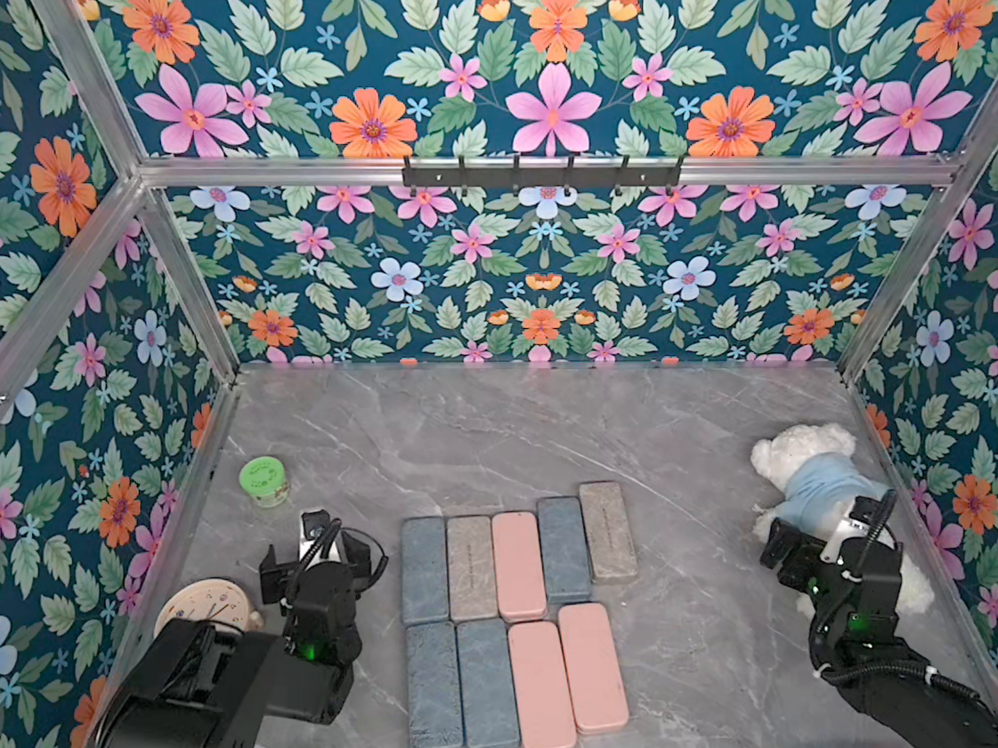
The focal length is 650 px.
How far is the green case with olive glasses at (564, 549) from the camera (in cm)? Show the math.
Edges: (556, 496), (571, 602)
Real size ≈ 16.5 cm
Size in pixels = √((571 - 556)² + (602 - 496)²) = 107 px
Distance from the camera = focal length × real size / size in pixels = 650 × 16.5 / 107 = 100.2 cm
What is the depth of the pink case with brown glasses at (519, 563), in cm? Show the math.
Edges: (514, 509), (524, 617)
Real size ≈ 16.1 cm
Size in pixels = √((524 - 514)² + (617 - 509)²) = 108 px
Distance from the camera = focal length × real size / size in pixels = 650 × 16.1 / 108 = 96.9 cm
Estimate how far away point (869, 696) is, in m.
0.626
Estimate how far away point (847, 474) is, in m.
0.943
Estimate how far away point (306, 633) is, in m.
0.710
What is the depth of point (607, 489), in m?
1.017
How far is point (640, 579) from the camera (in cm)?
95.5
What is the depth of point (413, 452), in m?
1.107
